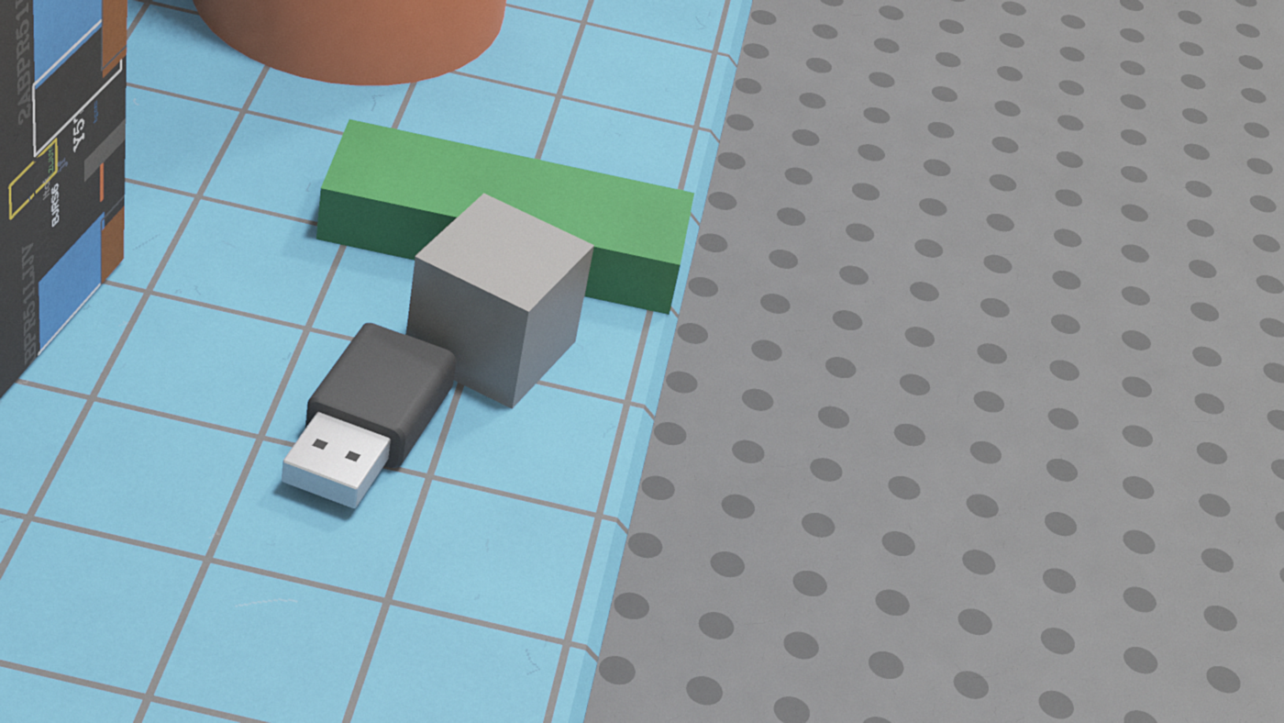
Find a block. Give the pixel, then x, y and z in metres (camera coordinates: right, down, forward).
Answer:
[444,178], at (-0.033, -0.031, 0.376)

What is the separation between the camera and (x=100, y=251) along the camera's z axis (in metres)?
0.353

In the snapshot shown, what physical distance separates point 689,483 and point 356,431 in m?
1.224

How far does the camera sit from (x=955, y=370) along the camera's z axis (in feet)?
5.548

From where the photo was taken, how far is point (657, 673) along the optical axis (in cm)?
142.0

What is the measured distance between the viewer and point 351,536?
1.073 ft

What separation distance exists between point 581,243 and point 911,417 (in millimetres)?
1307

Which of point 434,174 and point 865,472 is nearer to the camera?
point 434,174

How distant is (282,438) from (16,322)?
0.042 meters

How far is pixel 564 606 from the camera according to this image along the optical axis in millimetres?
324

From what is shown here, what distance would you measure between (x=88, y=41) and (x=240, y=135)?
72 millimetres

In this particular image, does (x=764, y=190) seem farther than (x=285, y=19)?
Yes

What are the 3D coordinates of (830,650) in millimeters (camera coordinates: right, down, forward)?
(122, 187, 1459)

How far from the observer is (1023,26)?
81.73 inches

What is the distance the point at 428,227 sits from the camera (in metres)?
0.371

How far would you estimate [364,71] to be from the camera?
1.339 feet

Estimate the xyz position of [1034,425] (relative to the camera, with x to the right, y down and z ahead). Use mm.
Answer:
(289, 47, 1659)

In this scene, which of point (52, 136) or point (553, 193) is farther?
point (553, 193)
